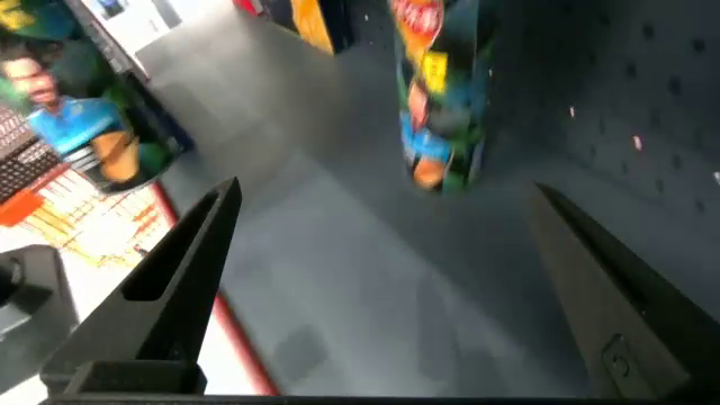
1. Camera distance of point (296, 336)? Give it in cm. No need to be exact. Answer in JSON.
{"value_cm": 28}
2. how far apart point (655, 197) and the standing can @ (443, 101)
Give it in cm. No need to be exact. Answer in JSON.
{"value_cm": 18}
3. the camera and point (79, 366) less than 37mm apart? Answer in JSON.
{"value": false}
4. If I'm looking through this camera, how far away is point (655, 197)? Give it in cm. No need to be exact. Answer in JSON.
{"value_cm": 27}
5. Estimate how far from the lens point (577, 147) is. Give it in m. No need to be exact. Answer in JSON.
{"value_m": 0.30}
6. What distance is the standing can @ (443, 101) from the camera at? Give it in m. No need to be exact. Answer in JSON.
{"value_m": 0.24}
